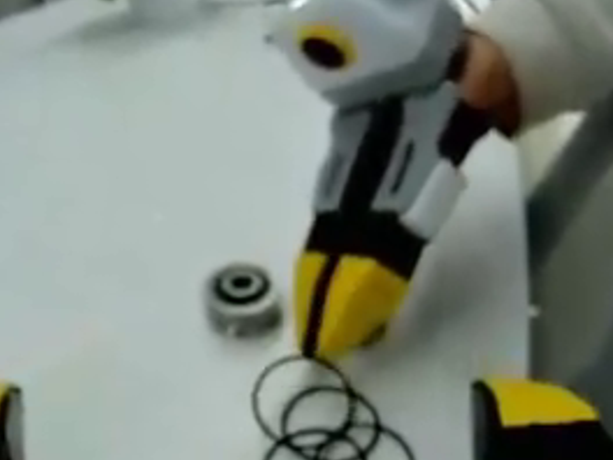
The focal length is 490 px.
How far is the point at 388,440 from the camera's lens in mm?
206

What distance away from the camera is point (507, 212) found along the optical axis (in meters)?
0.344

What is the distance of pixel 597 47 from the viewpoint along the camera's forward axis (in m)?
0.246

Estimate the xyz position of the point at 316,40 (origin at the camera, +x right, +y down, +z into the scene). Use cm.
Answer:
(0.6, -8.4, 20.9)

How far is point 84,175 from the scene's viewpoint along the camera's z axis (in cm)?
38.4

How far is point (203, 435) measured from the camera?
0.206 metres

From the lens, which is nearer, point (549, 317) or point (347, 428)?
point (347, 428)

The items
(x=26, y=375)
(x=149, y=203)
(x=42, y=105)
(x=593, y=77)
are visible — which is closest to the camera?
(x=26, y=375)

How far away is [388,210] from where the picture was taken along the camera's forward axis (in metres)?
0.210

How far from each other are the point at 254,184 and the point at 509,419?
0.300 m

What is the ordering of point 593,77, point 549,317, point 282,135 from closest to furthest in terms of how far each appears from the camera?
point 593,77 < point 549,317 < point 282,135

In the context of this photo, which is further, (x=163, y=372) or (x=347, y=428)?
(x=163, y=372)

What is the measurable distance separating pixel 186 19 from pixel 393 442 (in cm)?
84.8

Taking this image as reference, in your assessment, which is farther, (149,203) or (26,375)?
(149,203)

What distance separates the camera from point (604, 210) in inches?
11.71

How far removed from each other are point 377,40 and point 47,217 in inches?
10.69

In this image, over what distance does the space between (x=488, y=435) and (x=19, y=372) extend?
0.745 ft

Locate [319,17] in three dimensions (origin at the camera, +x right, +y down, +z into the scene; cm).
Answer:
(0.7, -9.1, 20.1)

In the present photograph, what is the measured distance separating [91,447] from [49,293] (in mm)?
115

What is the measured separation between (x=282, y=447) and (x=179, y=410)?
0.051 metres

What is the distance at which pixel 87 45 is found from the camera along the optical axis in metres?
0.733

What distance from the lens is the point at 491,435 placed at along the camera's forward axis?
0.094 meters

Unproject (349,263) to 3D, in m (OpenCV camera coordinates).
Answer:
(0.018, 0.014, 0.210)
